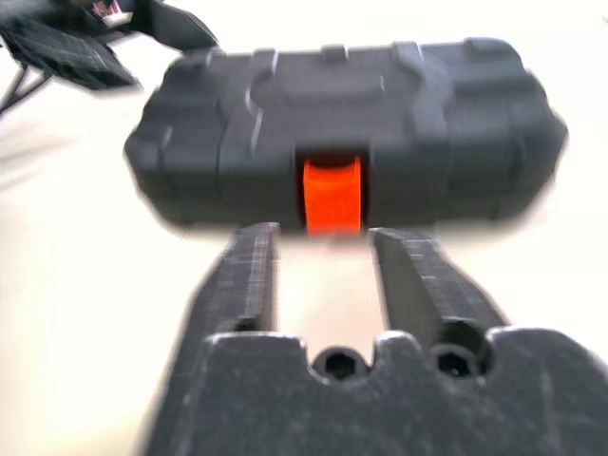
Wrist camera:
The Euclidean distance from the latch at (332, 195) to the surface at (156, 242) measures 11.7 cm.
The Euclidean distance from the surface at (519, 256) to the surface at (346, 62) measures 13.3 cm.
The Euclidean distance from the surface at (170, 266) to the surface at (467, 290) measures 17.4 cm.
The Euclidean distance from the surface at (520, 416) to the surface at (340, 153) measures 13.0 cm.
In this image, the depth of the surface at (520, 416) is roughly 4.8 cm.
